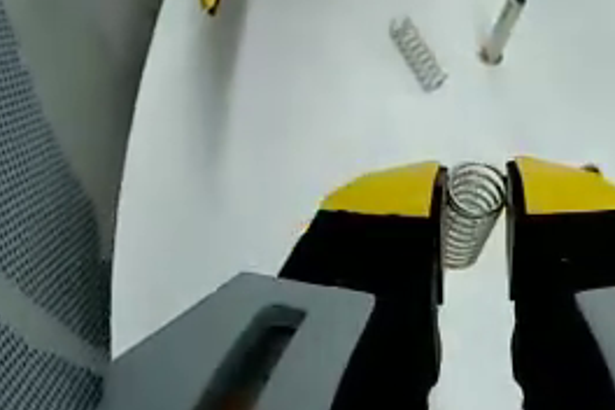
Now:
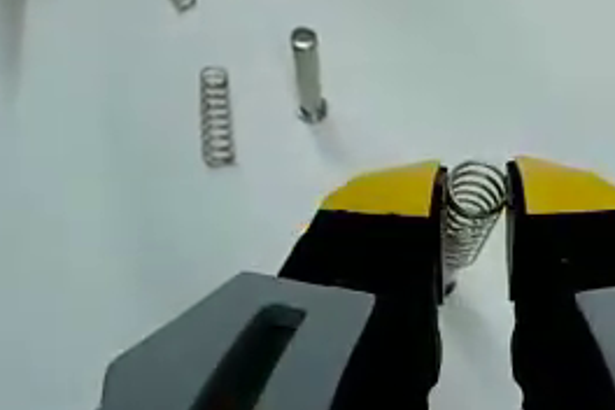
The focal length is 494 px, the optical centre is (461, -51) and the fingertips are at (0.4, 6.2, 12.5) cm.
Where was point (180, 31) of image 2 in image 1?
[420, 111]
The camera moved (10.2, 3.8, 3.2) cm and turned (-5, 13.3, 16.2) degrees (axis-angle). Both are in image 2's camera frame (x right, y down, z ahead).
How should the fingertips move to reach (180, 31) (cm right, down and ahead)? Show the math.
In image 1: (420, 111)
Lens distortion: too large to triangulate
Depth by eye ≈ 25.4 cm
Right of the camera ≈ -16.5 cm
Down from the camera ≈ 4.8 cm
Offset = (right, down, depth) - fingertips = (-16.5, 4.8, 25.4) - (0.4, 6.2, 12.5) = (-16.9, -1.4, 12.9) cm
Would closing now pinch that exact spot? no
